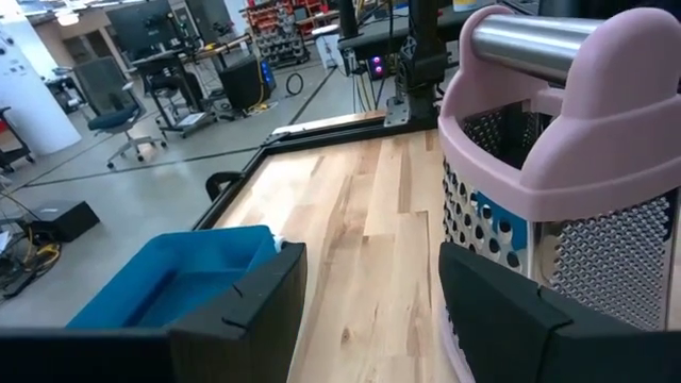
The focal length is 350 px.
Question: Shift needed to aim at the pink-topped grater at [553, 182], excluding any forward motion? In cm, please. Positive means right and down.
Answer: (6.9, -1.5)

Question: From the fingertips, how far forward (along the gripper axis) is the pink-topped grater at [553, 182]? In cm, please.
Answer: 2.7

